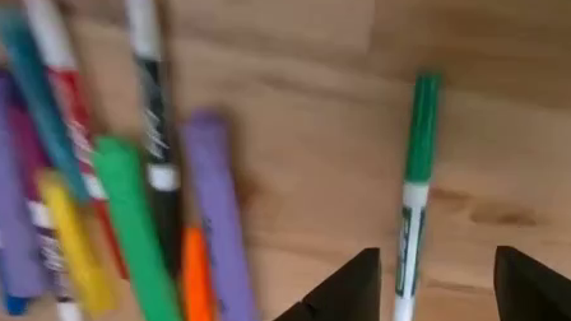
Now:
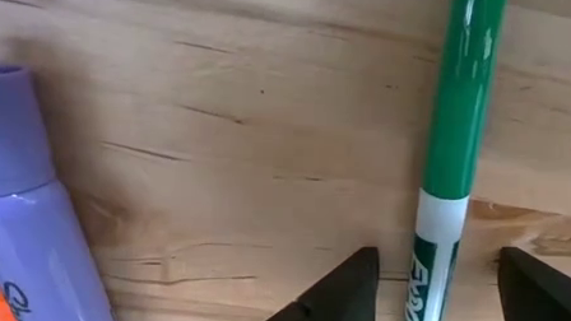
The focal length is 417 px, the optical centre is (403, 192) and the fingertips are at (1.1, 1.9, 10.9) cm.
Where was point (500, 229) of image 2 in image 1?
[449, 205]
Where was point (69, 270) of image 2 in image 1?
[231, 219]
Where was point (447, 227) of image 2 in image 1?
[418, 199]
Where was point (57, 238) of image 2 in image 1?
[226, 203]
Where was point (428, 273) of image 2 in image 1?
[408, 225]
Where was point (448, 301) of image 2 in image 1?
[424, 249]
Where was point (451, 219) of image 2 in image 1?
[420, 195]
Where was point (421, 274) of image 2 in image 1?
[406, 227]
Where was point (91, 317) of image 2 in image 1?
[237, 246]
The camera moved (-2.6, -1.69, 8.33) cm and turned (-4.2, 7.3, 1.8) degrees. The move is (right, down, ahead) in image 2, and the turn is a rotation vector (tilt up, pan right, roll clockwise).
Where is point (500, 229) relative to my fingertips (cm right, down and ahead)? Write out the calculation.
In image 1: (449, 205)
Lens distortion: small
Without the rotation = (449, 205) rotated by (4.2, -7.3, -1.8) degrees = (396, 174)
Shift in x = 396 - 500 = -104 px
Pixels from centre = 396 - 403 = -7 px
Depth = (focal length × move right - pixels from centre × move ahead) / shift = (417 × (-2.6) - (-7) × 8.33) / (-104) = (-1084.2 - (-58.31)) / (-104) = -1025.89 / (-104) = 9.9 cm
Right of the camera = (x - centre x) × depth / focal length = (500 - 403) × 9.9 / 417 = 2.3 cm
Down from the camera = (y - centre y) × depth / focal length = (229 - 192) × 9.9 / 417 = 0.9 cm
From the fingertips = (right, down, depth) - fingertips = (2.3, 0.9, 9.9) - (1.1, 1.9, 10.9) = (1.2, -1.0, -1.0) cm
Would closing now pinch that exact spot? maybe
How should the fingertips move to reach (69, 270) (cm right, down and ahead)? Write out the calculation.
In image 1: (231, 219)
Lens distortion: small
Without the rotation = (231, 219) rotated by (4.2, -7.3, -1.8) degrees = (166, 196)
Shift in x = 166 - 69 = 97 px
Pixels from centre = 166 - 403 = -237 px
Depth = (focal length × move right - pixels from centre × move ahead) / shift = (417 × (-2.6) - (-237) × 8.33) / 97 = (-1084.2 - (-1974.21)) / 97 = 890.01 / 97 = 9.2 cm
Right of the camera ≈ -7.5 cm
Down from the camera ≈ 1.8 cm
From the fingertips = (right, down, depth) - fingertips = (-7.5, 1.8, 9.2) - (1.1, 1.9, 10.9) = (-8.6, -0.1, -1.7) cm
Would closing now pinch that exact spot? no
